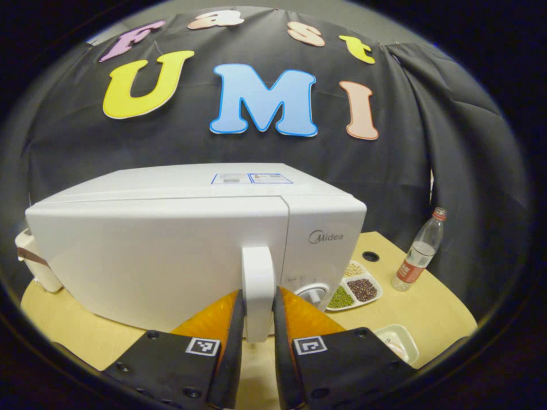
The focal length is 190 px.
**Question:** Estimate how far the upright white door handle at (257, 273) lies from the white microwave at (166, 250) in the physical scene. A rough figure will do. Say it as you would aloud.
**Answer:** Seventy-eight millimetres

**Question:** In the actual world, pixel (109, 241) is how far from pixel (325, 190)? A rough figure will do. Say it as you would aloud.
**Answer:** Two hundred eighteen millimetres

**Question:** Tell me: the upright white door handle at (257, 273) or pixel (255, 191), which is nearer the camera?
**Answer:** The upright white door handle at (257, 273)

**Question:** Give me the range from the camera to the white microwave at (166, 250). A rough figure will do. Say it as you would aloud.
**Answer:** One hundred twenty-seven millimetres

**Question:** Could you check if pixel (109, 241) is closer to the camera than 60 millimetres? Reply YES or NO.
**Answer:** NO

